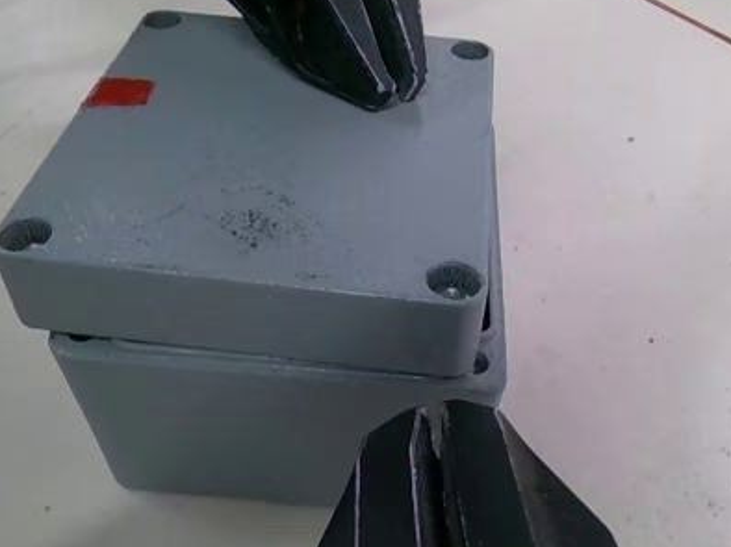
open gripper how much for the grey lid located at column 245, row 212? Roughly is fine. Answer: I'd say 7 cm.
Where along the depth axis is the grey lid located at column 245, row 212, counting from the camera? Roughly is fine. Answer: I'd say 10 cm.
